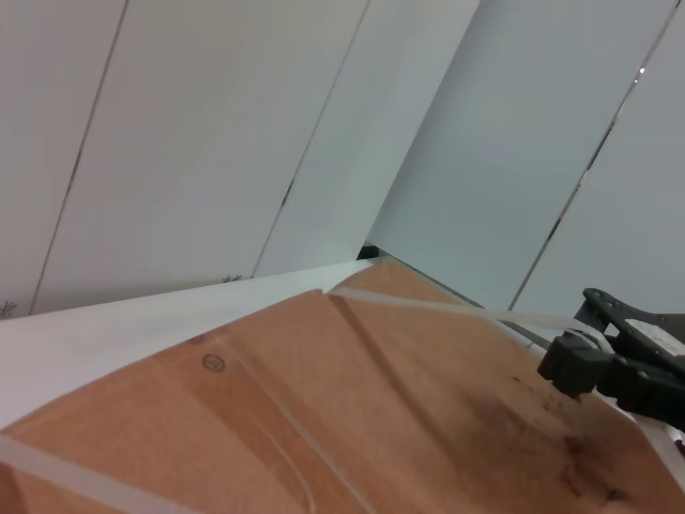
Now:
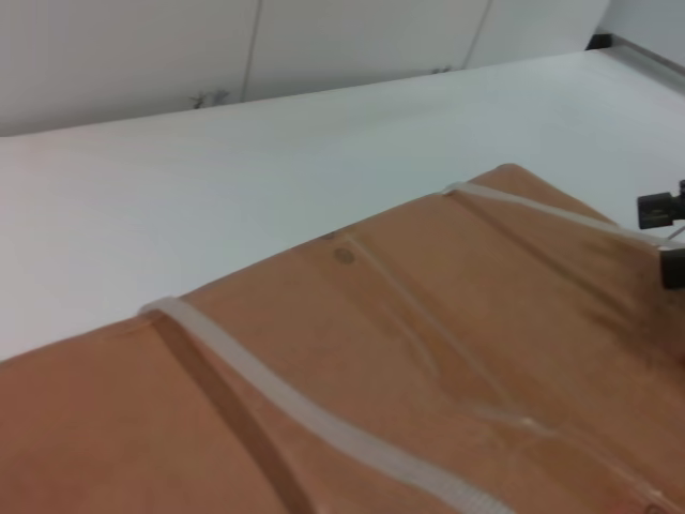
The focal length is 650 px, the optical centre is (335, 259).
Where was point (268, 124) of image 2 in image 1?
[57, 338]
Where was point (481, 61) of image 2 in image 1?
[268, 270]
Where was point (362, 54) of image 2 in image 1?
[157, 266]
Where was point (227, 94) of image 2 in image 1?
[15, 306]
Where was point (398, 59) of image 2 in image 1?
[192, 270]
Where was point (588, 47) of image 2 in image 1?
[358, 257]
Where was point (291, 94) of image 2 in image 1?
[84, 303]
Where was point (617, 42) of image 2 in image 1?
[381, 252]
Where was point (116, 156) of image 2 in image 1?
out of view
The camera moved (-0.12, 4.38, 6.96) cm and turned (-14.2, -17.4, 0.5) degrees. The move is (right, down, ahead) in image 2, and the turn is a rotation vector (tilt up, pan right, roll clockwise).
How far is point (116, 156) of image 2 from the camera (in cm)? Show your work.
In image 1: out of view, so can't triangulate
Depth by eye ≈ 57.5 cm
